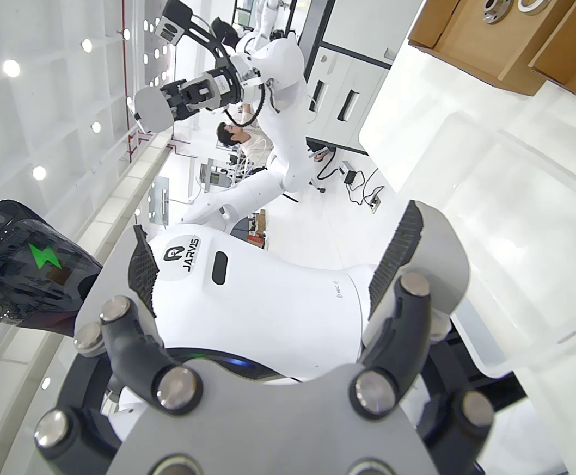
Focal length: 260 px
What is the distance between the camera and the metal flange near x=495, y=6? (Unit: m)
0.38 m.
What is the distance between the camera and the spot at x=181, y=336? (Unit: m)
0.36 m.
What is the distance between the camera and the spot at x=102, y=47? (Unit: m)
3.67 m.
What is the distance between the camera and the spot at x=369, y=241? (Unit: m)
2.02 m.
What is the distance between the camera and the spot at x=108, y=111? (Unit: m)
4.35 m.
What is the distance between the camera and the spot at x=273, y=189? (Unit: m)
0.64 m.
